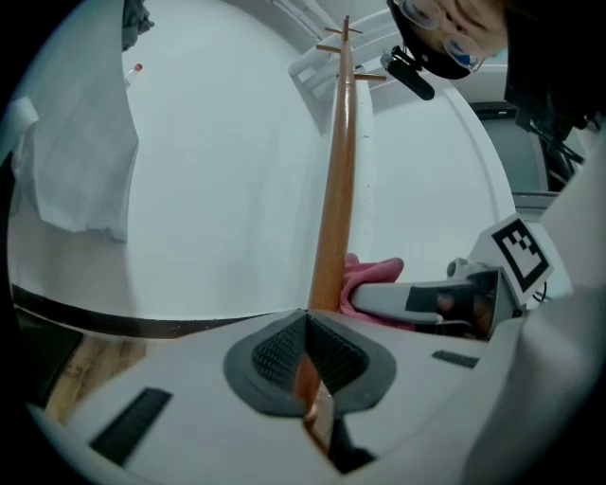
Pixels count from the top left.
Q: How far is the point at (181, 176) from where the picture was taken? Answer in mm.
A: approximately 353 millimeters
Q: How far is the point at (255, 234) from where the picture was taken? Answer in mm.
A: approximately 586 millimeters
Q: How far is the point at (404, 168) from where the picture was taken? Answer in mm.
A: approximately 523 millimeters
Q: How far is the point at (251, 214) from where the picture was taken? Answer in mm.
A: approximately 566 millimeters
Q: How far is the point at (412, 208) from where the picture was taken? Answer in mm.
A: approximately 492 millimeters
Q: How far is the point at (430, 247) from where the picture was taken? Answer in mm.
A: approximately 438 millimeters
